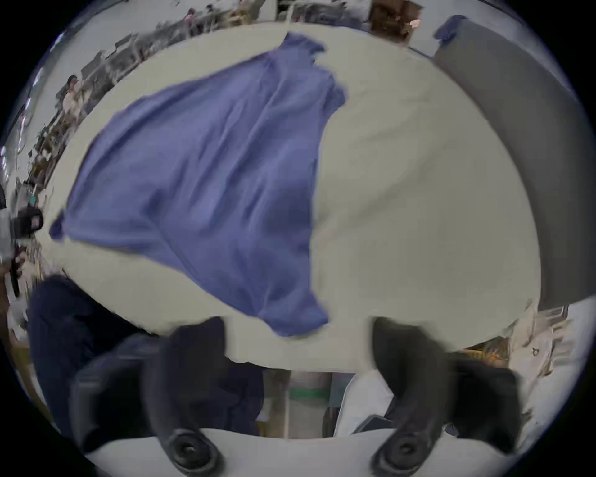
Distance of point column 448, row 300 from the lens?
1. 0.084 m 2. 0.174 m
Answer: 2
